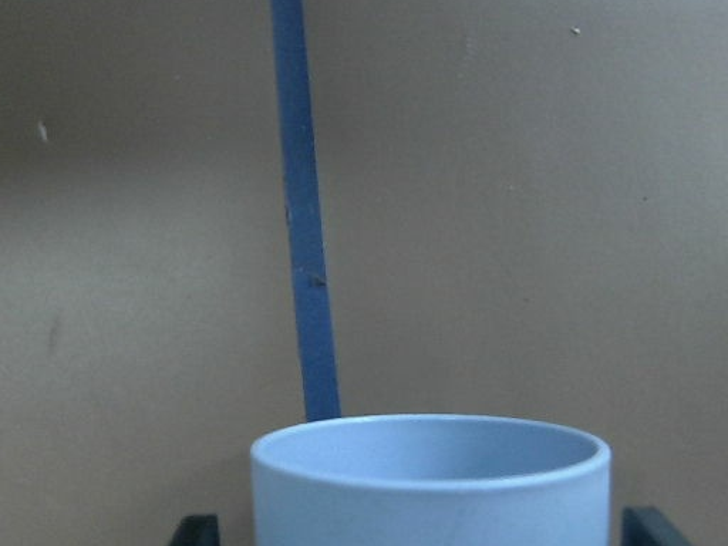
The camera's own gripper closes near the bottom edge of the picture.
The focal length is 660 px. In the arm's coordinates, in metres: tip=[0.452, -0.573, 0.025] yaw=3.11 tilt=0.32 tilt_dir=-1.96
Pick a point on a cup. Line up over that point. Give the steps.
Cup: at (431, 514)
Going straight down, the gripper lands at: (416, 527)
Offset right in the image ≈ -0.001 m
Offset up in the image ≈ 0.006 m
Image right, in the arm's axes = (cos(yaw), sin(yaw)) = (cos(3.11), sin(3.11)) = (-1.000, 0.032)
Image up, in the arm's axes = (-sin(yaw), cos(yaw)) = (-0.032, -1.000)
Move = offset right × image right + offset up × image up = -0.001 × (-1.000, 0.032) + 0.006 × (-0.032, -1.000) = (0.001, -0.006) m
Goal = tip + move = (0.452, -0.573) + (0.001, -0.006) = (0.453, -0.579) m
Length of the move = √(0.001² + (-0.006)²) = 0.006 m
Lined up before the move (within 0.02 m)? 0.006 < 0.02, so yes
